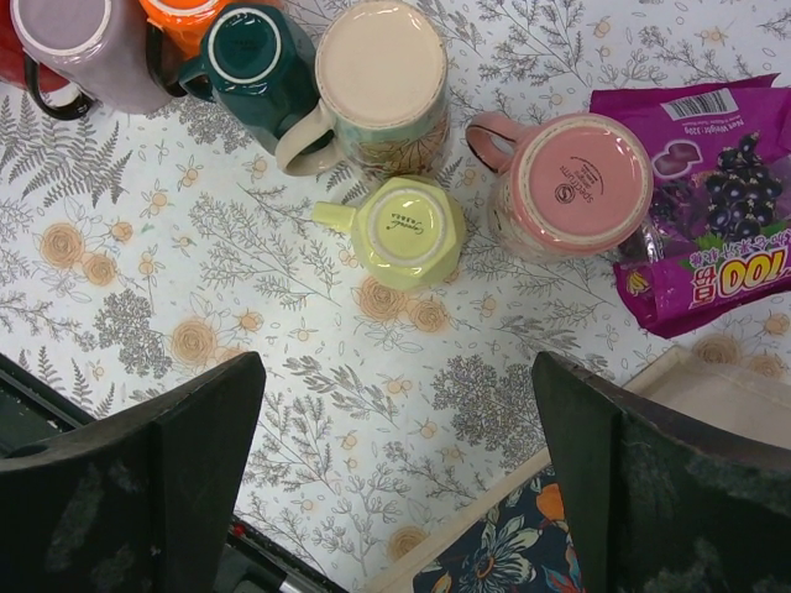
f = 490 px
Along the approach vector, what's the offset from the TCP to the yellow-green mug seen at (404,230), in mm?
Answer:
146mm
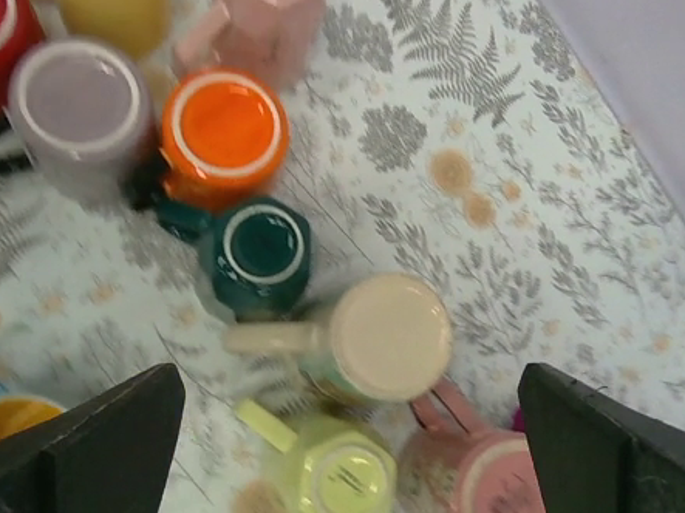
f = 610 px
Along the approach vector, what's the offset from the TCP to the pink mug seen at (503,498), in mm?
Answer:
68mm
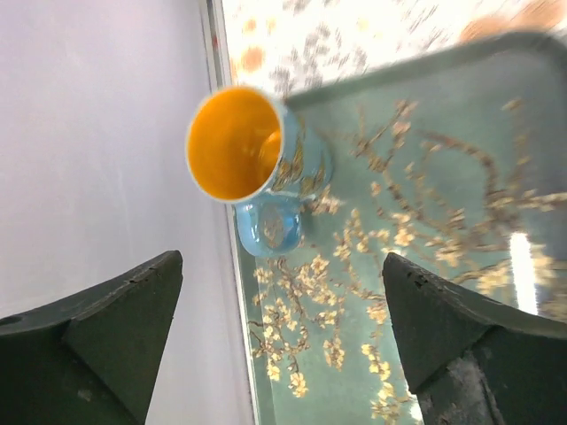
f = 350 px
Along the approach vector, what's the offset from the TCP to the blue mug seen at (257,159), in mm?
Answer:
183mm
